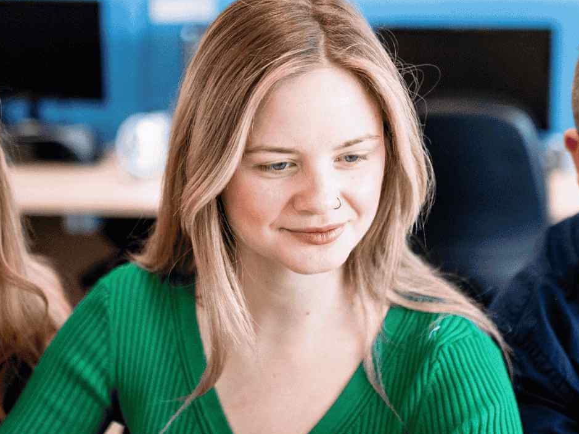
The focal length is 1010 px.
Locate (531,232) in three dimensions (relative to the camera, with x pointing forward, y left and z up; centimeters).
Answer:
(226, -55, -3)

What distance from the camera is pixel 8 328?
1176 millimetres

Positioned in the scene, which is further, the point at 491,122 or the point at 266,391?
the point at 491,122

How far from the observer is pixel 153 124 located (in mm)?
2903

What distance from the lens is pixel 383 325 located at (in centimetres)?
105

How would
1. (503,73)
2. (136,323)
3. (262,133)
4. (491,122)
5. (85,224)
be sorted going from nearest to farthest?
1. (262,133)
2. (136,323)
3. (491,122)
4. (503,73)
5. (85,224)

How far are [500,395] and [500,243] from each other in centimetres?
136

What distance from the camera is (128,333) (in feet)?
3.53

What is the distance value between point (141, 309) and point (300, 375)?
19cm

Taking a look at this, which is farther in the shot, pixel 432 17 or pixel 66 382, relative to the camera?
pixel 432 17

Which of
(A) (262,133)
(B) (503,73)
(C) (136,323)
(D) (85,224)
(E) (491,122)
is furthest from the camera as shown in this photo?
(D) (85,224)

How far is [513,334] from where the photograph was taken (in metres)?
1.13

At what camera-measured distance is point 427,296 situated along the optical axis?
1.08 meters

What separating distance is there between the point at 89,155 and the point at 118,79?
333 millimetres

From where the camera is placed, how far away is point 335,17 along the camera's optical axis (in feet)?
3.16

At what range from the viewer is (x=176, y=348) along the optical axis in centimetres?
107

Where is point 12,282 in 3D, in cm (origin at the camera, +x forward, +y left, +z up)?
(118, 32, -7)

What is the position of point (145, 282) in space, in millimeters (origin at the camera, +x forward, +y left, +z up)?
(1118, 158, -71)

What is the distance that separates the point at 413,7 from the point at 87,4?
39.0 inches

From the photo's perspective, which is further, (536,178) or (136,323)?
(536,178)

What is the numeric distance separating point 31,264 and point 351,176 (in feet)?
1.71

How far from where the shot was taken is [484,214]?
2.26 metres

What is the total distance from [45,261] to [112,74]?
1.80 metres
